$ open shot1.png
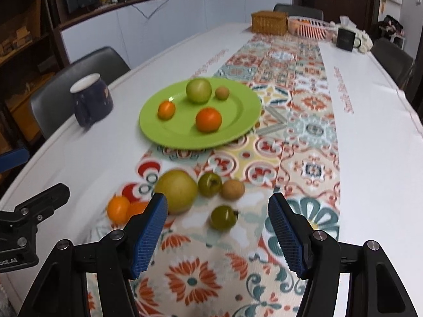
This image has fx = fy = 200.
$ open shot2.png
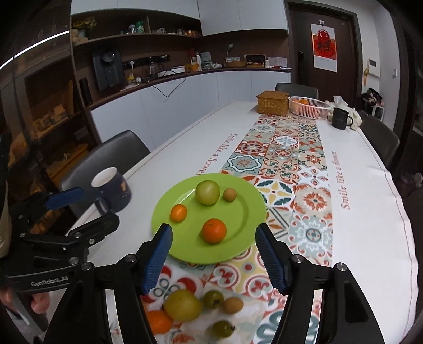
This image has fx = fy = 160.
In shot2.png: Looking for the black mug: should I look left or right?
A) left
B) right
A) left
